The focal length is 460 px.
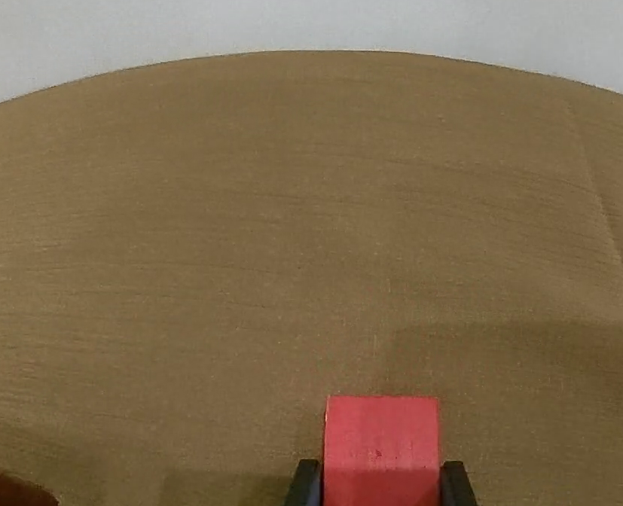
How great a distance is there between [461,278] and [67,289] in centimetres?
14.7

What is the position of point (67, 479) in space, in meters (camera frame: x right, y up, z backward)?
(-0.080, -0.064, -0.116)

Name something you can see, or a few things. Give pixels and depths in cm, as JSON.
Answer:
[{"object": "brown cloth-covered table", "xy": [386, 237], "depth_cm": 15.7}]

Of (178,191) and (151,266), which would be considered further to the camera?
(178,191)

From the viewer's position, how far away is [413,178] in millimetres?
174

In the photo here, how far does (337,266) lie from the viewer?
15.1 cm

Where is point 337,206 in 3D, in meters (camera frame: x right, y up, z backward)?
(0.009, 0.017, -0.169)

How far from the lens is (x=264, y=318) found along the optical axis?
142mm

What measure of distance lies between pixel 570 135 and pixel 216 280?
0.550 ft

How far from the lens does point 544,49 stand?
22.8 cm

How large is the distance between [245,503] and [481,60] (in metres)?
0.255

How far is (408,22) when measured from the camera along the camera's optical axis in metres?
0.237

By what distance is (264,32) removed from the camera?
0.840 feet

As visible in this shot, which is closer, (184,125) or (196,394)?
(196,394)

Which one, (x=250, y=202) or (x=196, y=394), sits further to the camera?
(x=250, y=202)

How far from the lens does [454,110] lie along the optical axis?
0.202 meters

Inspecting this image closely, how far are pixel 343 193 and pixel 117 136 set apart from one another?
133 millimetres

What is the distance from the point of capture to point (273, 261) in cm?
15.6
